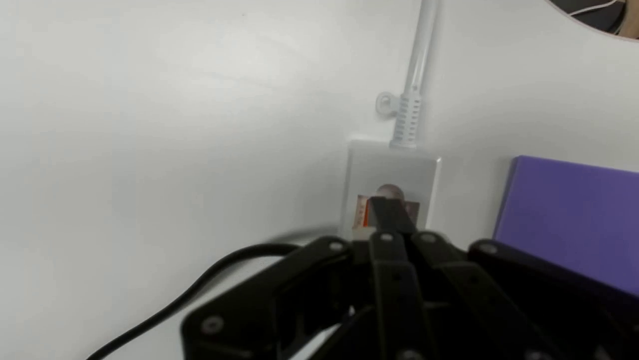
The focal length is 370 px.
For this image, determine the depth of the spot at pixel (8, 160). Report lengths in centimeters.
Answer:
about 24.9 centimeters
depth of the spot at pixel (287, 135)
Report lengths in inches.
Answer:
about 9.0 inches
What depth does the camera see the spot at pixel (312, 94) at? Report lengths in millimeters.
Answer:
about 221 millimeters
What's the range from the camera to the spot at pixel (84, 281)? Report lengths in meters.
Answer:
about 0.262 meters
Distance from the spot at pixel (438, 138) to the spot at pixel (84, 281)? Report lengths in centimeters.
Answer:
about 26.2 centimeters
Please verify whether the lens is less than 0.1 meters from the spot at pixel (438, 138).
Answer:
no
